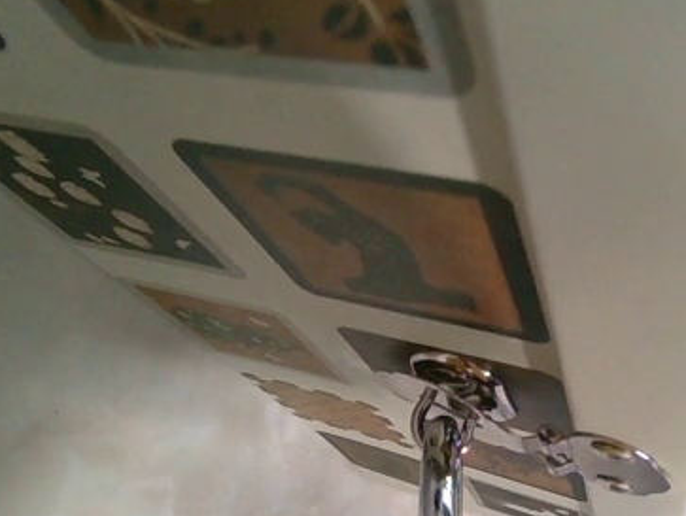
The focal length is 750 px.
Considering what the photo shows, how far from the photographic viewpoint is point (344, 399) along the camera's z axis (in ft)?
0.413

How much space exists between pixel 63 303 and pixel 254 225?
0.047 m

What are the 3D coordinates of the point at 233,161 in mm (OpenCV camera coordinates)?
(-8, -7, 61)

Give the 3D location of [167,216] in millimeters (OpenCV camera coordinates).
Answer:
(-18, -4, 79)

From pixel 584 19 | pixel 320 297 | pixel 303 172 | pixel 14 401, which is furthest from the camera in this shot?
pixel 14 401

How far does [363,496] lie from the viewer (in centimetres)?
21.0

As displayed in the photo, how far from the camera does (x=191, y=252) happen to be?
0.087 metres

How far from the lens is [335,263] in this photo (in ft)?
0.232

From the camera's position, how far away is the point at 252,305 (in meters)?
0.097

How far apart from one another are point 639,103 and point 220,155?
35 millimetres

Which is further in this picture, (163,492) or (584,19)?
(163,492)

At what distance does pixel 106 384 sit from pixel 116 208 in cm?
4.2

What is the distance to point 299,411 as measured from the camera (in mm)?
159

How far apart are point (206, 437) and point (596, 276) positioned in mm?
104

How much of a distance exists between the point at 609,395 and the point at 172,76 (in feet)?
0.156

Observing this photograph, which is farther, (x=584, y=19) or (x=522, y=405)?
(x=522, y=405)

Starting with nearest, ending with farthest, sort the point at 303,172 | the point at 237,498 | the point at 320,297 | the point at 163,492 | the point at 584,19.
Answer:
1. the point at 584,19
2. the point at 303,172
3. the point at 320,297
4. the point at 163,492
5. the point at 237,498

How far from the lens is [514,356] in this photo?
7.1 cm

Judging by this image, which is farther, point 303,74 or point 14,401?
point 14,401

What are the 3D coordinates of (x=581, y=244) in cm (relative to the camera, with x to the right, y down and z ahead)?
(1.6, -0.1, 4.8)

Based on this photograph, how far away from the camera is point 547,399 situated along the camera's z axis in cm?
7.7

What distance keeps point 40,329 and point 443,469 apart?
57 millimetres

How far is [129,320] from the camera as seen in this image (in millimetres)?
118
